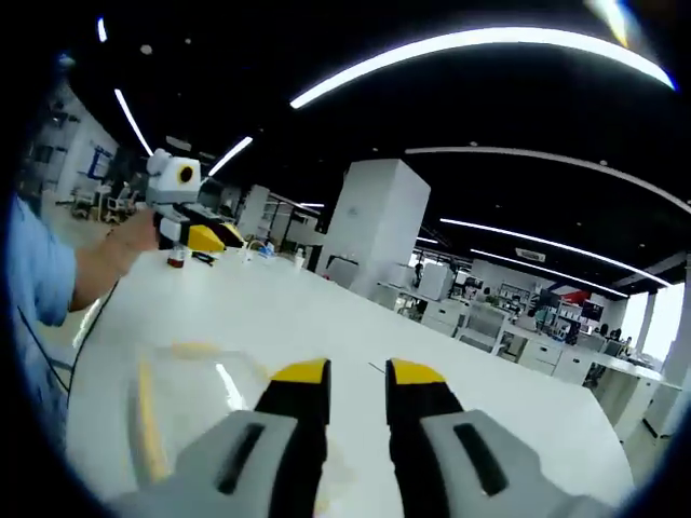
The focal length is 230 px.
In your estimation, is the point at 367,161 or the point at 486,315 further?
the point at 367,161

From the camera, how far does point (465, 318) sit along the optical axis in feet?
7.108

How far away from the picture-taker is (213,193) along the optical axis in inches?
197.75

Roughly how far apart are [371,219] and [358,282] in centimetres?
93.5

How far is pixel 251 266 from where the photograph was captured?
1.173 meters

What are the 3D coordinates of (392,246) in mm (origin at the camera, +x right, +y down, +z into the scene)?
(515, -232, 3434)

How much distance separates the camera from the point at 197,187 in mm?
268

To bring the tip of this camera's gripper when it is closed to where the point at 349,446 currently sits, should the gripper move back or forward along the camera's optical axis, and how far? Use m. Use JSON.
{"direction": "forward", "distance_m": 0.089}

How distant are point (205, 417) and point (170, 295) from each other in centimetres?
38.9

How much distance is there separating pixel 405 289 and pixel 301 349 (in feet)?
7.987

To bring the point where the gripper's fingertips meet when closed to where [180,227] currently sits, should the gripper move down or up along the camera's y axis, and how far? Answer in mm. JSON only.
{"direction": "up", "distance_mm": 96}

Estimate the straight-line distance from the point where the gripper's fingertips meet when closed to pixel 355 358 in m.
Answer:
0.410

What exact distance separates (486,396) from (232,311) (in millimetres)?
671

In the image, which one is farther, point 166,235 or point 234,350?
point 234,350

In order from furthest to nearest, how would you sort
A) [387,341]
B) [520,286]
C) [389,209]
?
[520,286]
[389,209]
[387,341]

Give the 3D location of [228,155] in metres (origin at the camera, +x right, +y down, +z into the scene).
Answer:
(-3.100, -2.523, 4.344)

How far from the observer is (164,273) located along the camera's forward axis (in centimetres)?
51.3

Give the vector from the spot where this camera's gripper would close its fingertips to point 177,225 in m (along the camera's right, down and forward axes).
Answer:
(-0.222, -0.098, 0.073)

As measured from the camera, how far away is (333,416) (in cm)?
27.1

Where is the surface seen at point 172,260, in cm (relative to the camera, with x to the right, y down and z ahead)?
(-64.4, -0.4, 59.1)

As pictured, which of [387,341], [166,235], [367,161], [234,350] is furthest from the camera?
[367,161]

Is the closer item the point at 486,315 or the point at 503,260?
the point at 486,315

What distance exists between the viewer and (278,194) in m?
5.356

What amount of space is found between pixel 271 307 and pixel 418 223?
3.523 meters

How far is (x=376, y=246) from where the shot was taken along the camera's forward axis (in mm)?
3181

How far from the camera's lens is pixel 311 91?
2018 mm

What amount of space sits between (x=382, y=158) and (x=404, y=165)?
16.32 inches
